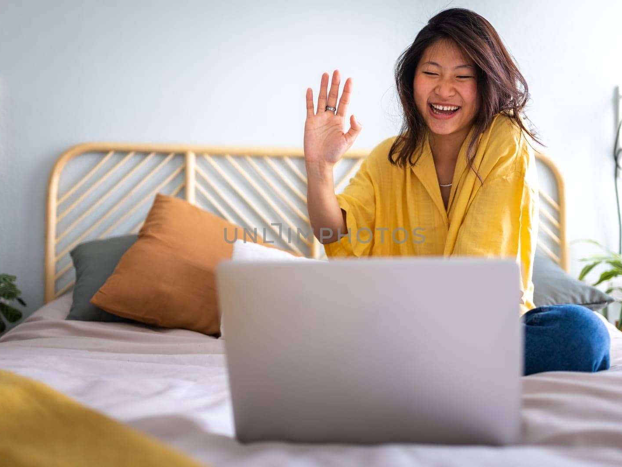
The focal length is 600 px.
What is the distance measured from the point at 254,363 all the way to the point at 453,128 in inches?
37.6

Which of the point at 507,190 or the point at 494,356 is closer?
the point at 494,356

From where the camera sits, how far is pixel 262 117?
7.85 ft

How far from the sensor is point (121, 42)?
7.70ft

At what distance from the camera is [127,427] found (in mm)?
602

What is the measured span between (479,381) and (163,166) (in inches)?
78.6

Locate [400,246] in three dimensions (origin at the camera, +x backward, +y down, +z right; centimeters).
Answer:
(-140, 3, 21)

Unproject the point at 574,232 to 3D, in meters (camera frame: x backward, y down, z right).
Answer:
(-2.44, -0.01, 1.08)

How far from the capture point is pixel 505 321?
0.54 meters

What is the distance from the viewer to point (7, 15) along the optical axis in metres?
2.30

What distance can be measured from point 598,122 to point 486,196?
1523 mm

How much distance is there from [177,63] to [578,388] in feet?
6.61

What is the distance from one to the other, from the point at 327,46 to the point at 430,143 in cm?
114

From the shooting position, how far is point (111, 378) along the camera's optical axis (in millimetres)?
1023

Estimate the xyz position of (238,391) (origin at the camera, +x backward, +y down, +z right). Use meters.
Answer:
(-0.59, 0.15, -0.07)

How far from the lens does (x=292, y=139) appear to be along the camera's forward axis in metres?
2.40

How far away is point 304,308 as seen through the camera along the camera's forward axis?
554mm

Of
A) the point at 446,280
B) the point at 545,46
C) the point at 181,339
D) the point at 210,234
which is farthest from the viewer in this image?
the point at 545,46

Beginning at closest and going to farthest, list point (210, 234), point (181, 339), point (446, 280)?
point (446, 280)
point (181, 339)
point (210, 234)

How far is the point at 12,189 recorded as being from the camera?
2.28 meters

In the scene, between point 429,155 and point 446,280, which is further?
point 429,155

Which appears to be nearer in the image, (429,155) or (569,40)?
(429,155)

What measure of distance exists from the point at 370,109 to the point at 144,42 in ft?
3.03
